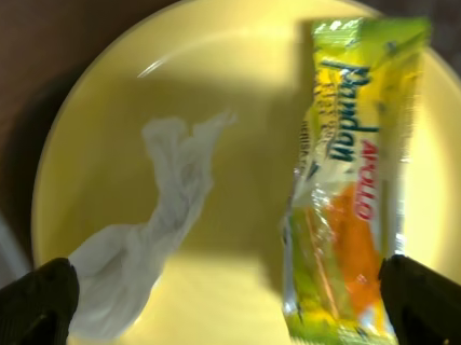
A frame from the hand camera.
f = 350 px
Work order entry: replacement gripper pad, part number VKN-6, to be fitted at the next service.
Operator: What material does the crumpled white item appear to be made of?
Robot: It appears to be made of thin, soft tissue paper.
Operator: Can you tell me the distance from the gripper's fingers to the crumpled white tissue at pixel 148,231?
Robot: 5.6 cm
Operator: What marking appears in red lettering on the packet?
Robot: The word "APOLLO"
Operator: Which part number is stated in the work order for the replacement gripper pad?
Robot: VKN-6
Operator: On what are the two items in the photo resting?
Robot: Both items are resting on a round yellow plate or dish.
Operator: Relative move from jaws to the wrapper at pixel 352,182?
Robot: right by 5.0 cm, up by 0.1 cm and forward by 4.7 cm
